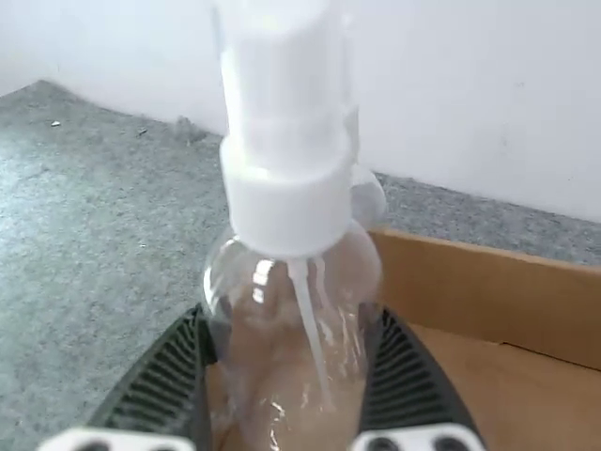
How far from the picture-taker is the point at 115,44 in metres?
0.42

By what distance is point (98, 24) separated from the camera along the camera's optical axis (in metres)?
0.42

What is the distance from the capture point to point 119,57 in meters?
0.43

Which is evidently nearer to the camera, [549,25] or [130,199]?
[549,25]

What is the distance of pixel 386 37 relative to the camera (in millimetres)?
285

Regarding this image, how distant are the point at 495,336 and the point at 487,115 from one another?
0.15 m

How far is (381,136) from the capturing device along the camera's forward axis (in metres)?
0.33

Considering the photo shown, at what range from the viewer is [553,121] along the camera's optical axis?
264 millimetres

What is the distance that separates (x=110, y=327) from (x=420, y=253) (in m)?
0.17

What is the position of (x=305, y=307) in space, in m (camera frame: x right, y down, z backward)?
(-0.001, 0.021, -0.108)

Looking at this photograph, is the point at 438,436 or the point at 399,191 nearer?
the point at 438,436

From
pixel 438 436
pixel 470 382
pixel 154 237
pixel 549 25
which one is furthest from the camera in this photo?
pixel 154 237

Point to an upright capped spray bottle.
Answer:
(283, 282)

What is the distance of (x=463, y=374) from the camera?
0.20 metres

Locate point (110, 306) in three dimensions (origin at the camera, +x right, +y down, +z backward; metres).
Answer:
(-0.113, 0.046, -0.241)

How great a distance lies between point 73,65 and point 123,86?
8.0cm

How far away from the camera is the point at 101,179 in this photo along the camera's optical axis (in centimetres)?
35.6

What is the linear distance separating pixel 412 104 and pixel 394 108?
0.01m
